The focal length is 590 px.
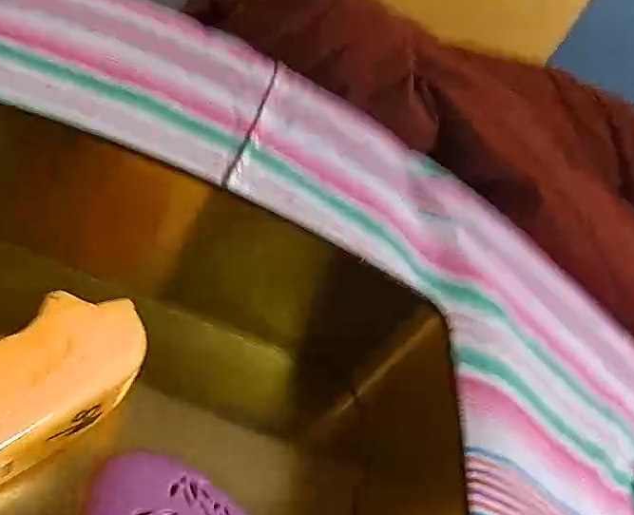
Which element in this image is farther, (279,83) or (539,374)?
(279,83)

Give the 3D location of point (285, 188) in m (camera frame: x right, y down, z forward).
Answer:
(-0.013, -0.031, 0.264)

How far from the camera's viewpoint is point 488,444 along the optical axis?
0.757 ft

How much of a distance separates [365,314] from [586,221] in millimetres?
294

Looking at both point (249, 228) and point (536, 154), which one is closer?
point (249, 228)

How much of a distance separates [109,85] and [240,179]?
0.255 ft

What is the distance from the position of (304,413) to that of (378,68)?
0.876ft

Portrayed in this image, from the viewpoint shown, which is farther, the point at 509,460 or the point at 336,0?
the point at 336,0

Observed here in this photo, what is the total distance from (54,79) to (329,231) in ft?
0.461

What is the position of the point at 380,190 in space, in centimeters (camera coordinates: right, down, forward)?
(3.5, -3.7, 31.8)

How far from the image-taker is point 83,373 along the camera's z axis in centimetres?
12.4

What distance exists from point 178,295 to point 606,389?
0.299 m

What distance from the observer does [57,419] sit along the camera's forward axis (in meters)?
0.116

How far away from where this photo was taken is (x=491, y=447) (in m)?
0.231

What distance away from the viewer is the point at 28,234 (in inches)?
6.31

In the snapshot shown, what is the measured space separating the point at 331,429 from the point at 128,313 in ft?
0.258

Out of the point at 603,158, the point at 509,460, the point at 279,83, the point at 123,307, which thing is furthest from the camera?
the point at 603,158

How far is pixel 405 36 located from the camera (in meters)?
0.384

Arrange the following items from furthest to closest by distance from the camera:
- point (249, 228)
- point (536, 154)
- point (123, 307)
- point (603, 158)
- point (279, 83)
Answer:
point (603, 158) → point (536, 154) → point (279, 83) → point (249, 228) → point (123, 307)

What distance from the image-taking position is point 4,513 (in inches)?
4.38

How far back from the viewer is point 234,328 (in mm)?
185

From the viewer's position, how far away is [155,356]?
165mm

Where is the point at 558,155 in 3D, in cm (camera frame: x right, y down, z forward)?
(18.8, -8.9, 42.9)
